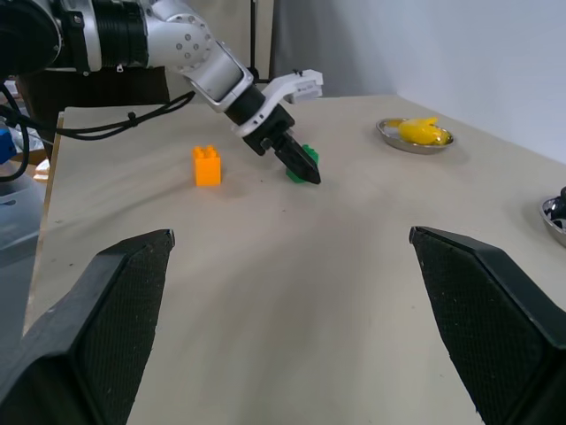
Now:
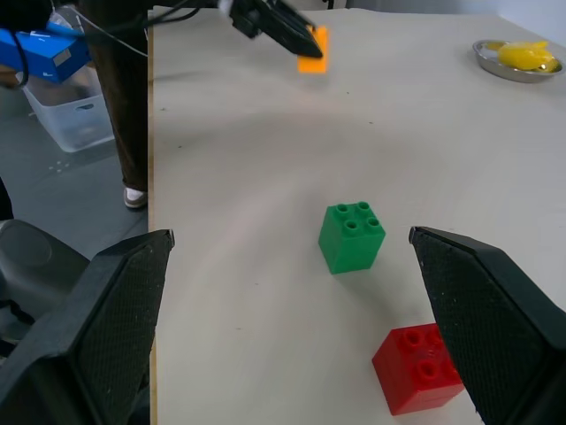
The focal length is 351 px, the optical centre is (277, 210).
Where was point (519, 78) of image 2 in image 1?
[420, 151]
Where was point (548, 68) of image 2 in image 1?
[443, 140]
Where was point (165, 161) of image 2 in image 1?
[51, 284]
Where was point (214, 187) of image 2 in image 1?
hidden
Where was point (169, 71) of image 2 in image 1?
[72, 176]
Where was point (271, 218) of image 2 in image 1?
[169, 341]
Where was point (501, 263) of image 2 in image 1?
on the gripper
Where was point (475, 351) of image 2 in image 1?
on the gripper
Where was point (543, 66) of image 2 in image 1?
[438, 139]
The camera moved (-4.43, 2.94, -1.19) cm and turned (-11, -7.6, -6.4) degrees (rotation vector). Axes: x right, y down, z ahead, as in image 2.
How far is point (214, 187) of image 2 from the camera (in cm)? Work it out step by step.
Match in image 1: hidden, so can't triangulate
Depth by eye: about 29.9 cm
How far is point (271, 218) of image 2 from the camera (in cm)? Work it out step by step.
Match in image 1: (169, 341)
Lens distortion: small
With the camera's turn undone = (169, 341) rotated by (11, 7.6, 6.4) degrees = (213, 257)
Parallax in x = 213 - 271 = -58 px
Pixels from centre = 213 - 277 = -64 px
Depth = (focal length * move right - pixels from centre * move ahead) / parallax = (351 * (-4.43) - (-64) * (-1.19)) / (-58) = (-1554.93 - 76.16) / (-58) = -1631.09 / (-58) = 28.1 cm
